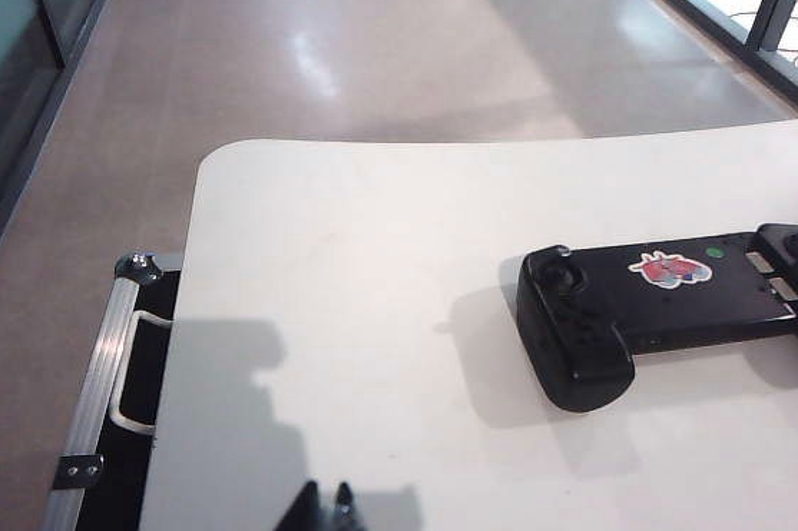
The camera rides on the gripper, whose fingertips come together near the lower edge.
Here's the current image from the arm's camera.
To line the gripper up with the remote control seen at (662, 309), it needs to move 7 inches to the right.
Along the tool axis, the remote control seen at (662, 309) sits beyond the tool tip by 10 inches.
